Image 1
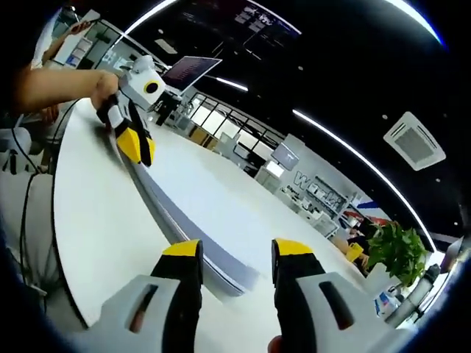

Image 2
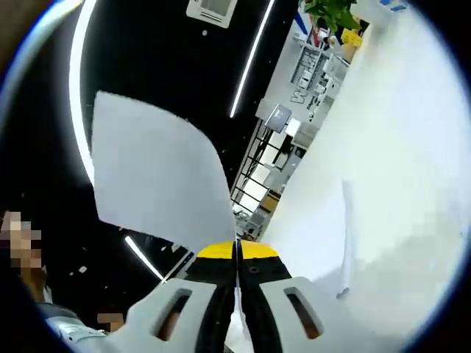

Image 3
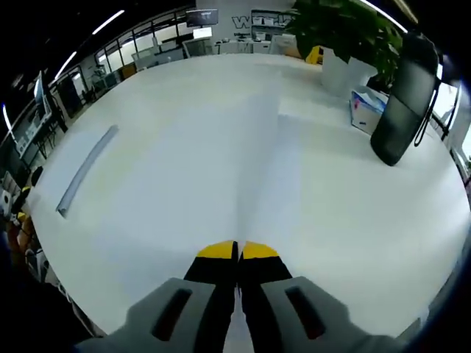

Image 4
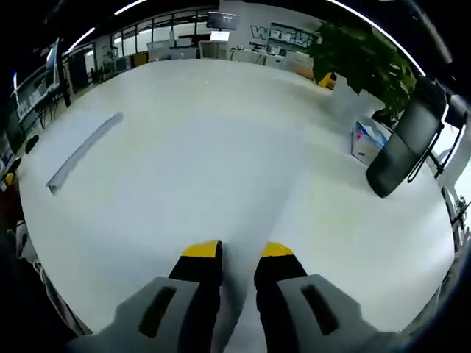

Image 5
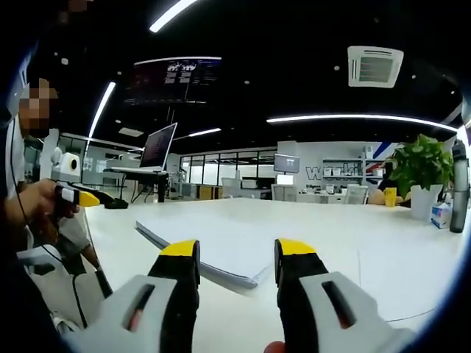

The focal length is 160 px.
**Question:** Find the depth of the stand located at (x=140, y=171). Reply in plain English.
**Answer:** The distance from the camera to the stand located at (x=140, y=171) is 0.550 m.

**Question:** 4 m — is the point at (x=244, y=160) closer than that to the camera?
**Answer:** no

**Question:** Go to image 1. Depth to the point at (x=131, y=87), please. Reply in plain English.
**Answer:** The point at (x=131, y=87) is at a depth of 0.176 m.

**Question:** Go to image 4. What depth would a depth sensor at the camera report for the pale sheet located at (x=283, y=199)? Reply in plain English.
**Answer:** Measured from the camera, the pale sheet located at (x=283, y=199) is 0.166 m away.

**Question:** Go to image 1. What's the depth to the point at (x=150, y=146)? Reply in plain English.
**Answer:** From the lens, the point at (x=150, y=146) is about 0.202 m away.

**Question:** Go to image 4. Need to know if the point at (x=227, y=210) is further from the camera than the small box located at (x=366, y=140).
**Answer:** no

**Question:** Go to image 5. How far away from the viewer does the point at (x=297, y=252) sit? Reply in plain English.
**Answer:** The camera depth at the point at (x=297, y=252) is 0.080 m.

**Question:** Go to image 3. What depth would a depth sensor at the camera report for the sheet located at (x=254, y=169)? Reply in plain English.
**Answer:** The z-distance from the camera to the sheet located at (x=254, y=169) is 0.171 m.

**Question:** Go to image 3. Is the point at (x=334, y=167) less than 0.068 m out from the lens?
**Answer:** no

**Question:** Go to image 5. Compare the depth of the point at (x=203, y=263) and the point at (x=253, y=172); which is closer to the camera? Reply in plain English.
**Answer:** For the point at (x=203, y=263) versus the point at (x=253, y=172), closer to the camera is the point at (x=203, y=263).

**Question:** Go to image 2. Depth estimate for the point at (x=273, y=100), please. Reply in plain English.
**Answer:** The z-distance from the camera to the point at (x=273, y=100) is 4.866 m.

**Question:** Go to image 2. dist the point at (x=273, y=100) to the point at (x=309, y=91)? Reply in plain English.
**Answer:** The point at (x=273, y=100) and the point at (x=309, y=91) sit about 1.316 m from each other.

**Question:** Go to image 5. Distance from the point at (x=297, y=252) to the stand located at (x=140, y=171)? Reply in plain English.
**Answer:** The real-world distance between the stand located at (x=140, y=171) and the point at (x=297, y=252) is approximately 0.641 m.

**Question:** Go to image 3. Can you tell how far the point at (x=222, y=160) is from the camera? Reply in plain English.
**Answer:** The depth of the point at (x=222, y=160) is 0.181 m.

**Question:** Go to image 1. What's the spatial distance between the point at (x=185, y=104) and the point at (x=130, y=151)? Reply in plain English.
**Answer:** The point at (x=130, y=151) lies at a distance from the point at (x=185, y=104) of about 6.191 m.

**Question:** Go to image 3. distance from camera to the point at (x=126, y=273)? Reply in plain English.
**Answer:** The depth of the point at (x=126, y=273) is 0.098 m.

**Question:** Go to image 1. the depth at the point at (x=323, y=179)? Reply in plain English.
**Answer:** The camera sees the point at (x=323, y=179) at a depth of 4.684 m.

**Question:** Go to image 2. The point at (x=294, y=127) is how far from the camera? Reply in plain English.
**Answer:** The picture puts the point at (x=294, y=127) at a depth of 2.891 m.

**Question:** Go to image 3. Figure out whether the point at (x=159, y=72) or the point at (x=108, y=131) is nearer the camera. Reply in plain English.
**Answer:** Of the point at (x=108, y=131) and the point at (x=159, y=72), the one in front from the camera's view is the point at (x=108, y=131).

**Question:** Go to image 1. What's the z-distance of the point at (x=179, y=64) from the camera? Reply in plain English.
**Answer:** Seen from the camera, the point at (x=179, y=64) lies at a depth of 0.647 m.

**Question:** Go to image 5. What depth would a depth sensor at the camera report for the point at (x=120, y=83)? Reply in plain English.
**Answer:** The point at (x=120, y=83) appears at a camera distance of 2.088 m.

